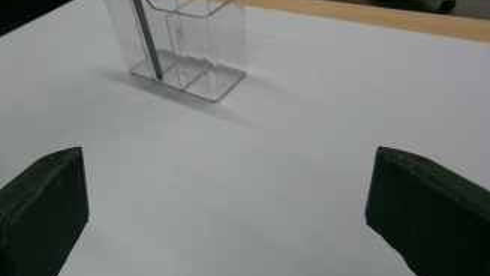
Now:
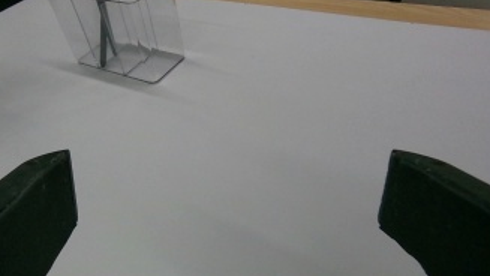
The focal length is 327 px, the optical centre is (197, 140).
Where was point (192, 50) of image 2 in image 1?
[254, 66]
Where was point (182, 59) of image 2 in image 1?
[243, 76]
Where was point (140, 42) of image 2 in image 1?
[204, 57]
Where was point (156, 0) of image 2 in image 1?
[223, 14]
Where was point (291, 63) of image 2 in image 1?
[366, 88]
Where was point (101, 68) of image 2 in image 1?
[156, 80]
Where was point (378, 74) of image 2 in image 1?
[473, 107]
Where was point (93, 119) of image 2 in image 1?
[149, 137]
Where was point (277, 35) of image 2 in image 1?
[347, 53]
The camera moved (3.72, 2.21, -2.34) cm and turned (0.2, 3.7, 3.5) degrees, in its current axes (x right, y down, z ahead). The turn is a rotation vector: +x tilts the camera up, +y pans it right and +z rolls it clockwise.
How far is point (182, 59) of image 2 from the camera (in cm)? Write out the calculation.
Match in image 1: (243, 76)
Lens distortion: small
With the camera's turn undone = (243, 76) rotated by (-0.2, -3.7, -3.5) degrees = (218, 76)
Shift in x = 218 − 182 = 36 px
Pixels from centre = 218 − 197 = 21 px
Depth = (focal length × move right − pixels from centre × move ahead) / shift = (327 × 3.72 − 21 × (-2.34)) / 36 = (1216.44 − (-49.14)) / 36 = 1265.58 / 36 = 35.2 cm
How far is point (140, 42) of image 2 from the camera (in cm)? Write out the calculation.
Match in image 1: (204, 57)
Lens distortion: small
With the camera's turn undone = (204, 57) rotated by (-0.2, -3.7, -3.5) degrees = (178, 58)
Shift in x = 178 − 140 = 38 px
Pixels from centre = 178 − 197 = -19 px
Depth = (focal length × move right − pixels from centre × move ahead) / shift = (327 × 3.72 − (-19) × (-2.34)) / 38 = (1216.44 − 44.46) / 38 = 1171.98 / 38 = 30.8 cm
